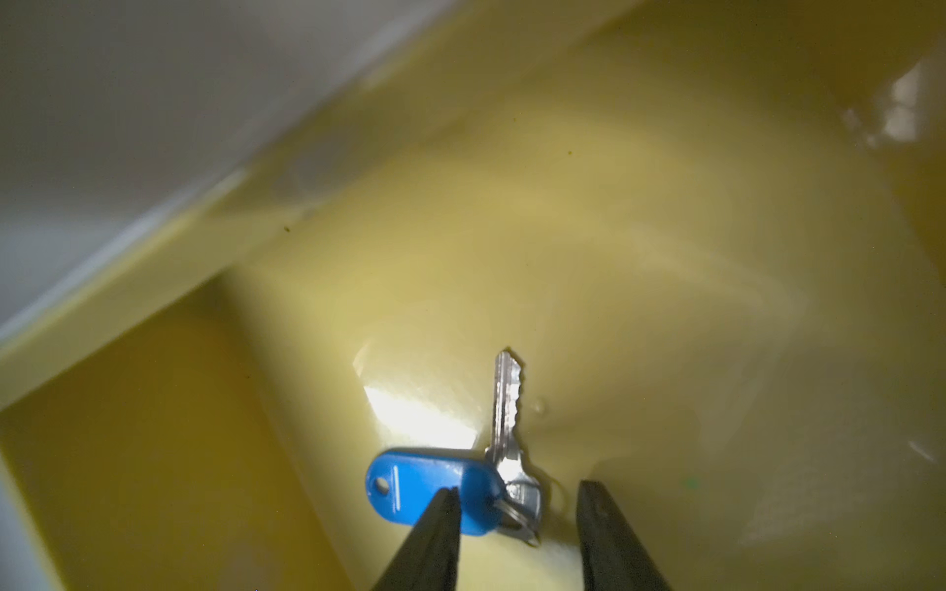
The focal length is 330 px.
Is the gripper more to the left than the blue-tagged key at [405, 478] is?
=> No
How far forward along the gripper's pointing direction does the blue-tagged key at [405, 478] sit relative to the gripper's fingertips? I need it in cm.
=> Approx. 1.0 centimetres.
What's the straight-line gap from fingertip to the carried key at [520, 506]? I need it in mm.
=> 10 millimetres away.
